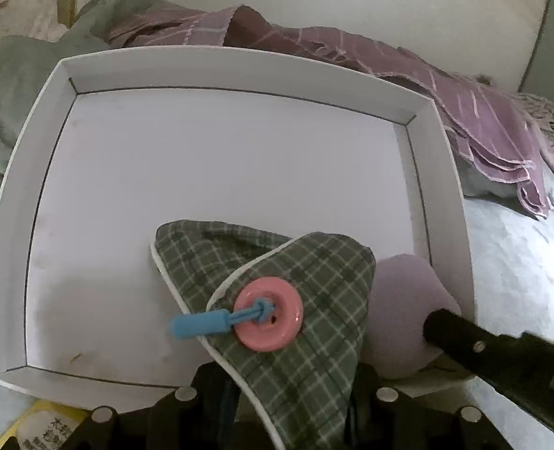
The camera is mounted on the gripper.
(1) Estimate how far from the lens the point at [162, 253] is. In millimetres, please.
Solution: 121
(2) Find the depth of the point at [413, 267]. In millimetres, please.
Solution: 148
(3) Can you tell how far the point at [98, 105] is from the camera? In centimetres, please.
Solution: 16.3
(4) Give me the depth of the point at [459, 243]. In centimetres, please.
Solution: 15.2
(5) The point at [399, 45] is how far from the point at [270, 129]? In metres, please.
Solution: 1.058
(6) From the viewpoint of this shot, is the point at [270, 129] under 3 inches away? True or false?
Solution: False.
